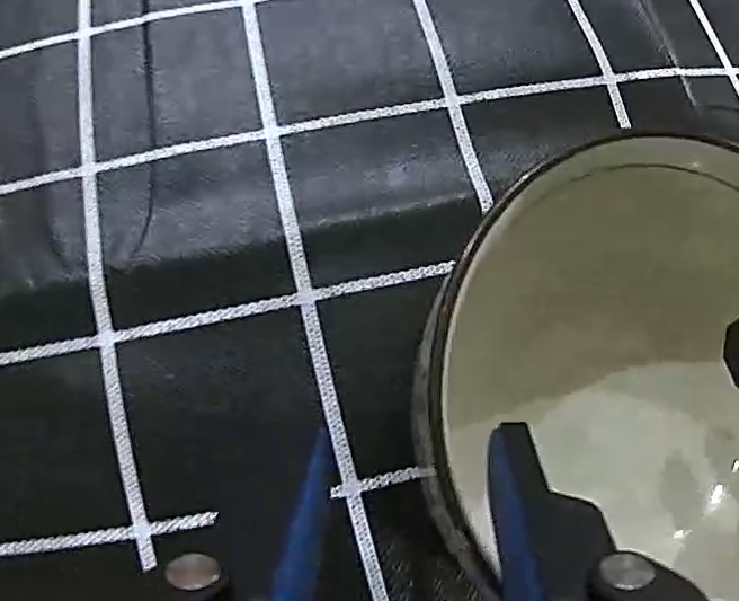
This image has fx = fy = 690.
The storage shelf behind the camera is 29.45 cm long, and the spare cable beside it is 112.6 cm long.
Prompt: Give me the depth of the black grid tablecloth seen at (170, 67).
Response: 0.174 m

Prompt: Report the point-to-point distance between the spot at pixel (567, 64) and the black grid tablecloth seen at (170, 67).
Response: 0.112 m

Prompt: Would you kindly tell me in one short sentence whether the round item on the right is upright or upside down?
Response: It is upright, with its open side facing up.

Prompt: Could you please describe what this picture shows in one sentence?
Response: A gripper with two blue-edged fingers is above a black cloth with a white grid, next to a cream bowl with a dark rim.

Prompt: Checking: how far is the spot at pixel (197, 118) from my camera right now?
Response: 0.171 m

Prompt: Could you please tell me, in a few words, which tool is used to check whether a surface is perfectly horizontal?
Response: A spirit level

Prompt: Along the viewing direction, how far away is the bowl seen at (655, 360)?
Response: 0.150 m

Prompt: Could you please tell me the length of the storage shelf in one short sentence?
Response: The storage shelf is 29.45 cm long.

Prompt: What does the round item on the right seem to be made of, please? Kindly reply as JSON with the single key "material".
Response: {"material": "glazed ceramic"}

